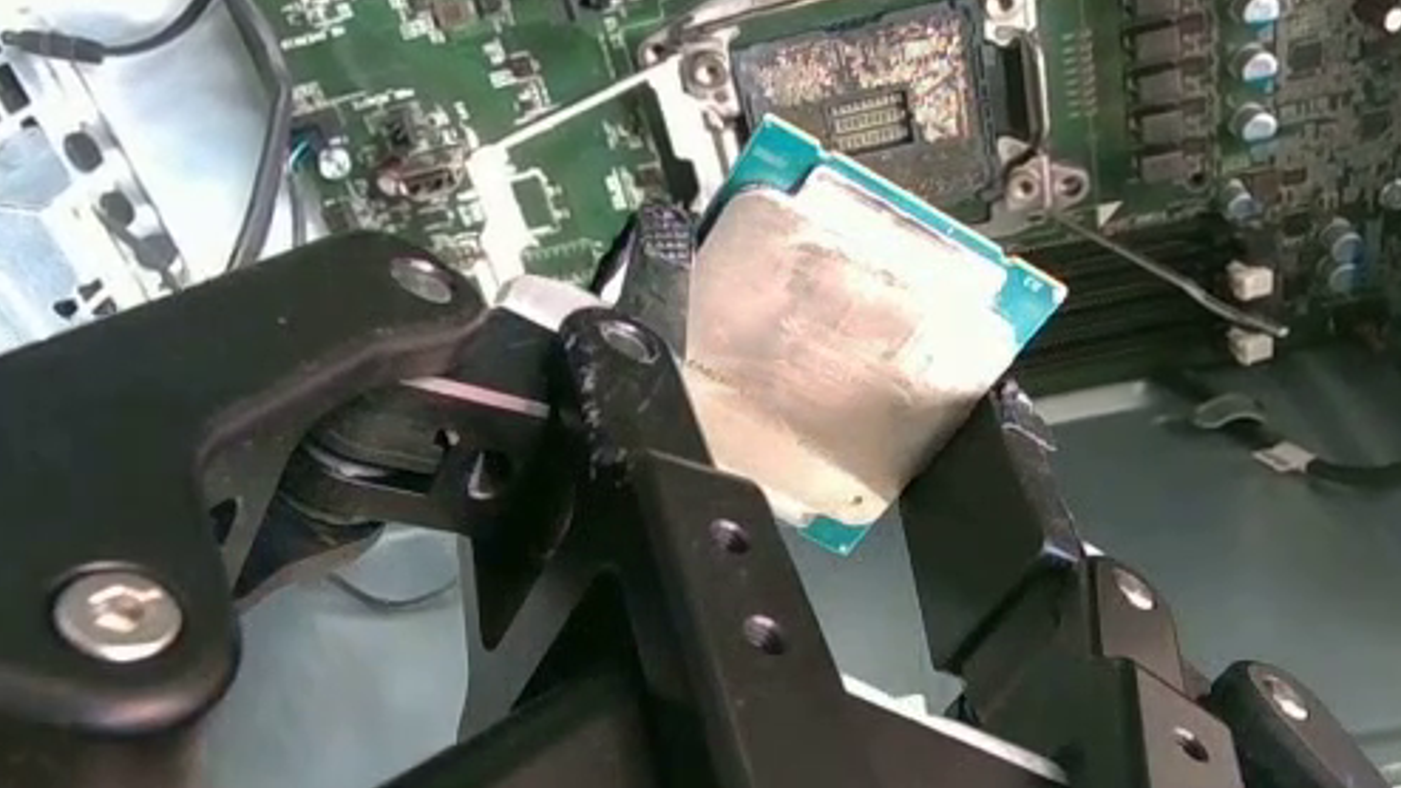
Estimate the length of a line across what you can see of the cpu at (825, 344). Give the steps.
Actual size ≈ 4.1 cm
Endpoints: (694, 266), (959, 424)
Size in the image = √((959 - 694)² + (424 - 266)²) = 309 px
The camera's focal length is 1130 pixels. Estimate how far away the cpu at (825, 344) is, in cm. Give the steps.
Depth = focal length × actual size / size in the image = 1130 × 4.1 / 309 = 15.0 cm
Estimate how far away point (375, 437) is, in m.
0.101
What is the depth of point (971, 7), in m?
0.259
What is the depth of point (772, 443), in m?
0.151
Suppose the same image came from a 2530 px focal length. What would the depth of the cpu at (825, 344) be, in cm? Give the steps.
Depth = focal length × actual size / size in the image = 2530 × 4.1 / 309 = 33.6 cm
